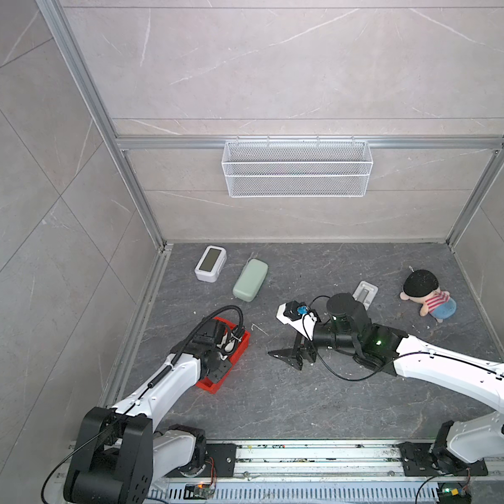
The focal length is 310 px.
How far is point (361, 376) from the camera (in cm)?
89.2
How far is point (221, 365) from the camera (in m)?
0.800
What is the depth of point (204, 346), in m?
0.647
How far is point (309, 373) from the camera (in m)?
0.891
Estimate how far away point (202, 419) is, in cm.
81.7
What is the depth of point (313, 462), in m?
0.761
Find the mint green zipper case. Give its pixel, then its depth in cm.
(247, 287), 104.7 cm
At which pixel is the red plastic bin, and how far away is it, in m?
(204, 384), 0.811 m
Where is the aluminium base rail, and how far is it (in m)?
(199, 471), 0.723 m
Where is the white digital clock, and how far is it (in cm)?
(212, 261), 111.6 cm
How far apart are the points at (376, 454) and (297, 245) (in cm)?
74.8
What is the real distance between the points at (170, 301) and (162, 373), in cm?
55.9
